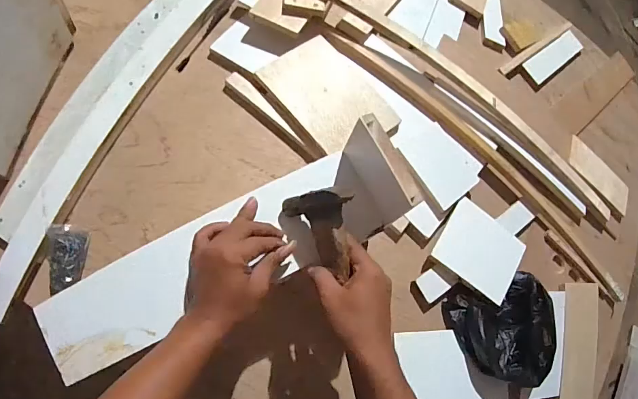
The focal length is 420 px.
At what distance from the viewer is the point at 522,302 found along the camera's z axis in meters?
0.620

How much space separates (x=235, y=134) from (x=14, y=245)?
398 millimetres

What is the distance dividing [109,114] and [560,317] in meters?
0.848

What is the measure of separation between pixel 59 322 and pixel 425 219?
55.6 cm

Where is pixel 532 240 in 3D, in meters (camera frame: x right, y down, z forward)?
(0.389, 0.058, 0.687)

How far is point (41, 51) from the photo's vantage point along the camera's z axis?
1.856 ft

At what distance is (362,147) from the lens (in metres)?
0.518

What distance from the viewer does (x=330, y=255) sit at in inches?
18.16

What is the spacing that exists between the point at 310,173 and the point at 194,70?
0.323 meters

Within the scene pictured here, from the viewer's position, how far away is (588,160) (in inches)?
29.86

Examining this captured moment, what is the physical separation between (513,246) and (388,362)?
37.3 centimetres

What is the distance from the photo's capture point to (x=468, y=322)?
610mm

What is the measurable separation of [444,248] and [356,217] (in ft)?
0.655

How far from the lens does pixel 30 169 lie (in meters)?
0.573

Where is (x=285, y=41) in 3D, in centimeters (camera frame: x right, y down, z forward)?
(-5.1, -27.9, 69.9)

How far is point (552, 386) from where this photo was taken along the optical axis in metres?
0.618

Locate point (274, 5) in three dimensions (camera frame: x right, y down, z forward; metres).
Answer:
(-0.066, -0.341, 0.674)

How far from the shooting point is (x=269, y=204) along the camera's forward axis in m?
0.509
